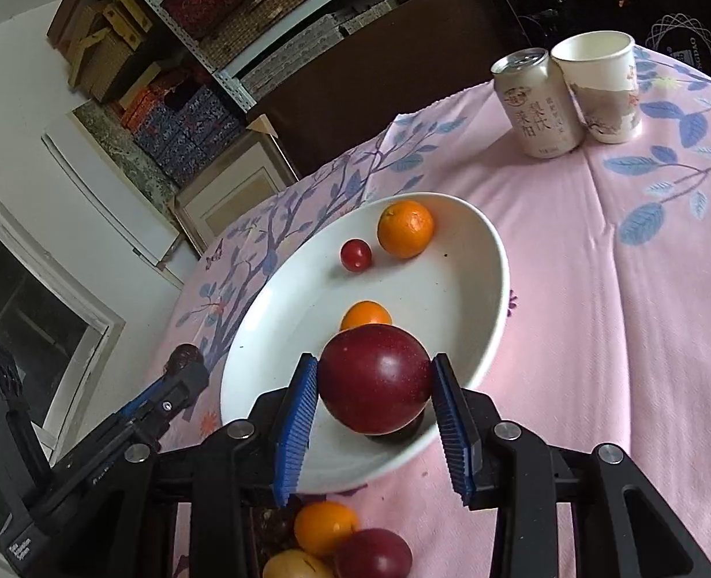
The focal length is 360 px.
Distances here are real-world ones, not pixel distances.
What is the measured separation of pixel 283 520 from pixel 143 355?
1.329 meters

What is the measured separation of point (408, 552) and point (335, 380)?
0.112m

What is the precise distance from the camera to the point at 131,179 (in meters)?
1.301

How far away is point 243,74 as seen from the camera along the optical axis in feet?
3.418

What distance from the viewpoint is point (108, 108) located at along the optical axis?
1.196 metres

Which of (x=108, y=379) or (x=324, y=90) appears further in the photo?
(x=108, y=379)

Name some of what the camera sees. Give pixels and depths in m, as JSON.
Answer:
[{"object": "dark red plum", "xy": [377, 377], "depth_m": 0.106}]

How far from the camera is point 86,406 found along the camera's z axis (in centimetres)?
98.0

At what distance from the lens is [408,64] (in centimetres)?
87.2

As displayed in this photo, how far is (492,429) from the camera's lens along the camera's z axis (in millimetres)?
74

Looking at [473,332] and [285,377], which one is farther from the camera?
[285,377]

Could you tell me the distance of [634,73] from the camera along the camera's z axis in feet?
0.555

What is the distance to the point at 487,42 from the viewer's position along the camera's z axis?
2.492 ft

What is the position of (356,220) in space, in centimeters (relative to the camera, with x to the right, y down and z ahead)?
(0.1, -6.5, 33.7)

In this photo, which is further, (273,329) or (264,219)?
(264,219)

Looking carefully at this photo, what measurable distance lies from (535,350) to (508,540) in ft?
0.519

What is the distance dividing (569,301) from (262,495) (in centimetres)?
19.2

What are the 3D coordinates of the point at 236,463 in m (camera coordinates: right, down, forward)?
(-0.026, 0.037, 0.067)
